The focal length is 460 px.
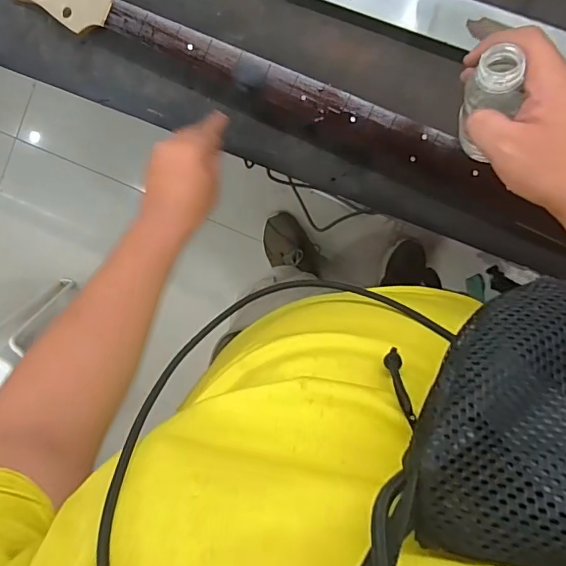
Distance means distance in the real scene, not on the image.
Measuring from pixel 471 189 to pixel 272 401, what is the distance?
40.3cm

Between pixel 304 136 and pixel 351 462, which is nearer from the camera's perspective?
pixel 351 462

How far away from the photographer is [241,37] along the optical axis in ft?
1.826

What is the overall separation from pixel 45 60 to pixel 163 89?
6.86 inches

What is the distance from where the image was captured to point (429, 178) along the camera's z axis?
58.2 cm

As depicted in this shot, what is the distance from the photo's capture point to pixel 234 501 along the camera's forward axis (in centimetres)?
22.3

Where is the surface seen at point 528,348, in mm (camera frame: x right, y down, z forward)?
(99, 23, 225)

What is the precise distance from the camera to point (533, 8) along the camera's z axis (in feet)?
1.850

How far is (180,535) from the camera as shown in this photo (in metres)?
0.209

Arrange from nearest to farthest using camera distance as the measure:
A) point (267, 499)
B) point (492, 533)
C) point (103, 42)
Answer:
point (492, 533) → point (267, 499) → point (103, 42)

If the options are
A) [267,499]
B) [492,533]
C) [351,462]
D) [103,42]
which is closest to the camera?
[492,533]

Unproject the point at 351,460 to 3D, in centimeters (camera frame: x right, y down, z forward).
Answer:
(3.0, 8.6, 26.8)

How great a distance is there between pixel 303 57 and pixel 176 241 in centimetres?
31.0

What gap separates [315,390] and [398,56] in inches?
18.01

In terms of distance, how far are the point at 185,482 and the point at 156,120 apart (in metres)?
0.492

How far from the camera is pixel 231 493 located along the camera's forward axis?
0.743 feet

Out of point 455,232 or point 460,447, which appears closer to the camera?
point 460,447

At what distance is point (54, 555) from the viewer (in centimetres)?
21.4

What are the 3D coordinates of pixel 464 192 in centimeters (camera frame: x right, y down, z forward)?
(20.6, -11.5, 57.7)

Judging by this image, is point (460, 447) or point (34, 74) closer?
point (460, 447)

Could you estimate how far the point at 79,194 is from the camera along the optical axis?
5.064ft

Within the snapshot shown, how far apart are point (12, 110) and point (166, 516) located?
4.725 ft

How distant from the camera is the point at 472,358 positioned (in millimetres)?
223
